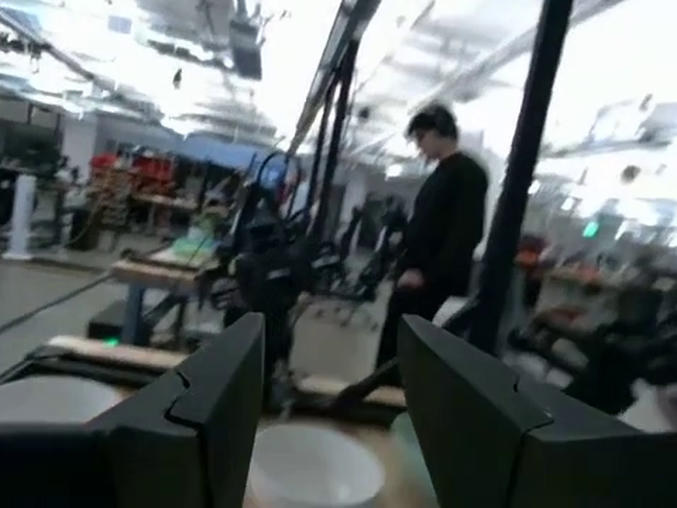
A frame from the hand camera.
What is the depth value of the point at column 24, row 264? about 467.5 cm
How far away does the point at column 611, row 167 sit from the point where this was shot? about 426.8 cm
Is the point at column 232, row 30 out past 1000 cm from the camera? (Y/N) N
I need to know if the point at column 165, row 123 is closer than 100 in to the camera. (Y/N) N
